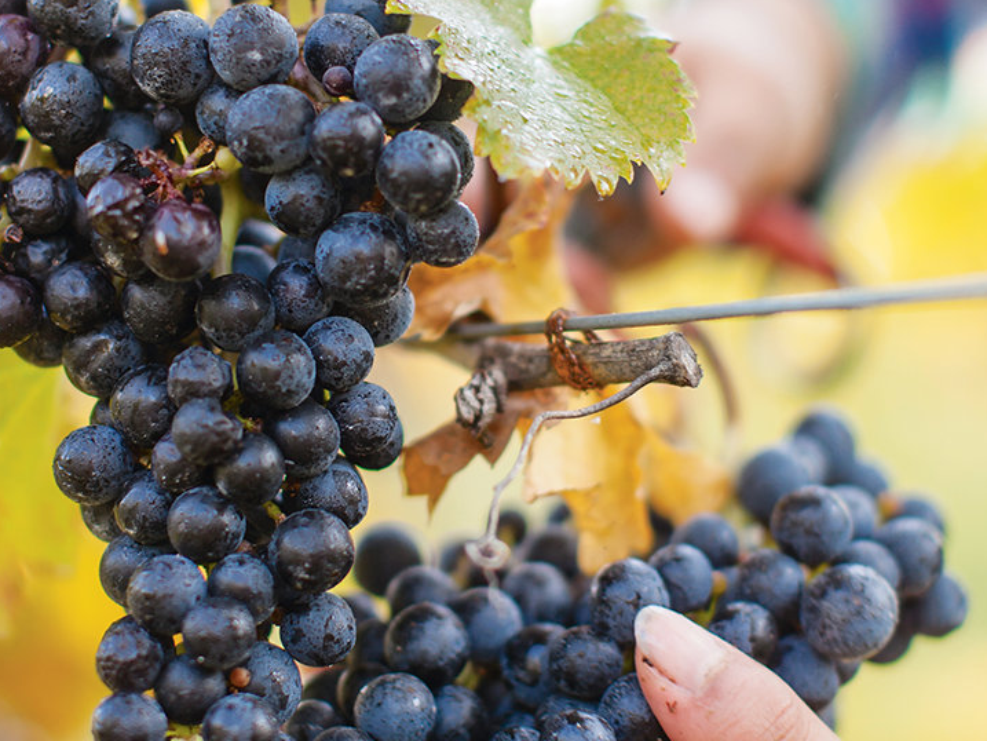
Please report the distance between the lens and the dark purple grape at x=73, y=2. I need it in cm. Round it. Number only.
12

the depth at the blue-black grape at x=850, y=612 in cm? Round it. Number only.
14

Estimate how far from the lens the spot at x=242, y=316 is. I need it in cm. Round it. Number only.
12

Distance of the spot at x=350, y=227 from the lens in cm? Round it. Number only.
12

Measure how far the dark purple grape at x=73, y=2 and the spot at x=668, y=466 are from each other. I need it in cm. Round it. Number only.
13

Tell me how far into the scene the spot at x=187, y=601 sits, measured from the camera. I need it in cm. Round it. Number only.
11

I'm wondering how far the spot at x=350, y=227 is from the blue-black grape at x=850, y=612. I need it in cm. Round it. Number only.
10

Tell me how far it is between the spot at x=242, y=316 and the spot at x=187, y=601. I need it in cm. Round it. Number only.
3

